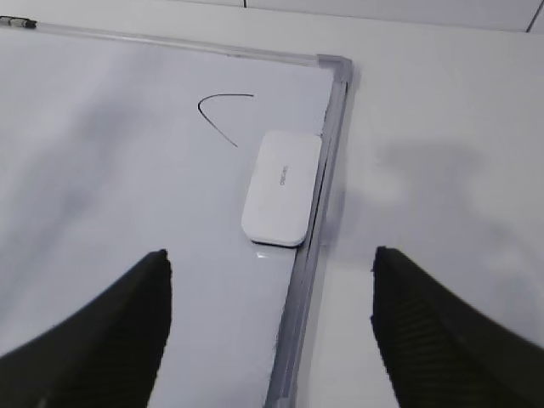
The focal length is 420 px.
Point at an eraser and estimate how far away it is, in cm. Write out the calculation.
Position in the image: (280, 187)
Endpoints: (250, 182), (312, 193)
Size in pixels = √((312 - 250)² + (193 - 182)²) = 63 px
True size ≈ 6.0 cm
Distance from the camera = focal length × true size / size in pixels = 420 × 6.0 / 63 = 40.0 cm
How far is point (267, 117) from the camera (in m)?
0.483
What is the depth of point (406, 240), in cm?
39.4
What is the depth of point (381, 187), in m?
0.429
